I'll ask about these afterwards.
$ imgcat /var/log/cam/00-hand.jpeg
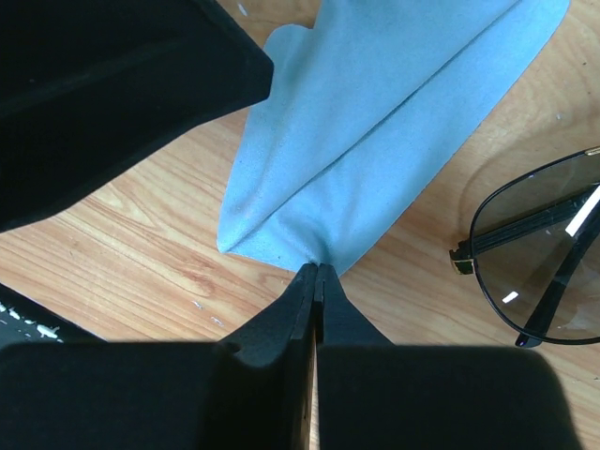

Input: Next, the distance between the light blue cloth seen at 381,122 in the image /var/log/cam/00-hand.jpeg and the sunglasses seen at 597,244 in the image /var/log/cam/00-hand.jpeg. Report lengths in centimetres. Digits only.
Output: 7.9
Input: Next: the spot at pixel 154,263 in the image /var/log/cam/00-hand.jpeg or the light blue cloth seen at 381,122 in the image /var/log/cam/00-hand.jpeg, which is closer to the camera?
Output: light blue cloth seen at 381,122 in the image /var/log/cam/00-hand.jpeg
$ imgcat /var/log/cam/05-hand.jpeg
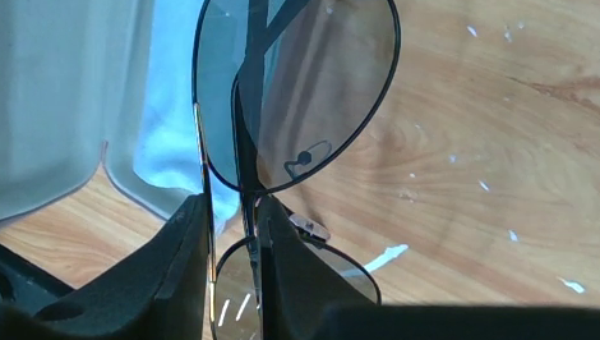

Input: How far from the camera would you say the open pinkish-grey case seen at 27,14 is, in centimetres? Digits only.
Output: 18.5
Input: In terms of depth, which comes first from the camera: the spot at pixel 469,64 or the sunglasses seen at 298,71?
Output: sunglasses seen at 298,71
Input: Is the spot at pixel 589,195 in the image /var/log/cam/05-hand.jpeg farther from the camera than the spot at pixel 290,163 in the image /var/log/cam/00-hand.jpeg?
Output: Yes.
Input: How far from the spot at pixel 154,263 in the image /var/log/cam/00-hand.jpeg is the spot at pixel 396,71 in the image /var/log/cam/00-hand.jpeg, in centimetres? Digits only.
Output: 12.3
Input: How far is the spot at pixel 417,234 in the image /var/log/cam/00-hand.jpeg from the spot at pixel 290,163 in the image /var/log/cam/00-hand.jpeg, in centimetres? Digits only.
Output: 5.0
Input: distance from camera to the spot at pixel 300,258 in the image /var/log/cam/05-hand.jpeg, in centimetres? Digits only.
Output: 9.9
